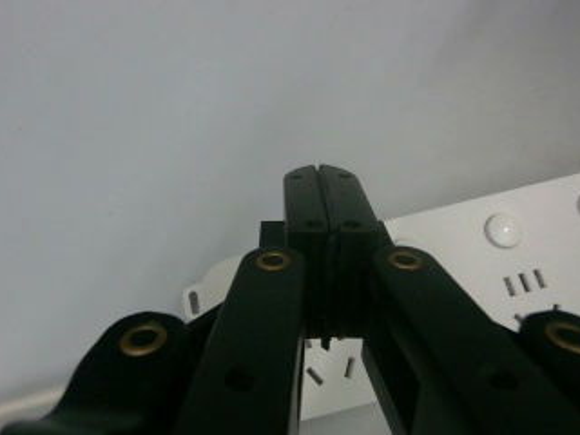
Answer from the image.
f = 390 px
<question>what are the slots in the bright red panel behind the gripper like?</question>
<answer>the panel is white, not red, and its slots are short, dark and narrow.</answer>
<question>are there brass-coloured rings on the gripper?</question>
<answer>yes, there are several brass-coloured rings on its black parts.</answer>
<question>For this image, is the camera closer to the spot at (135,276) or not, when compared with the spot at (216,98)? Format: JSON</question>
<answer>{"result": true}</answer>
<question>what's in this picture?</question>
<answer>a black robot gripper with its fingers together is in front of a white panel with slots that looks like a power strip, on a plain pale surface.</answer>
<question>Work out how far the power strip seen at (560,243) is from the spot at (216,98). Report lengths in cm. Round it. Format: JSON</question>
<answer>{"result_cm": 19}</answer>
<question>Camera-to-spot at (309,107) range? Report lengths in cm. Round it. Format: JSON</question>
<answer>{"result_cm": 22}</answer>
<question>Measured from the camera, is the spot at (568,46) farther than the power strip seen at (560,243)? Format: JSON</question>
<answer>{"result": true}</answer>
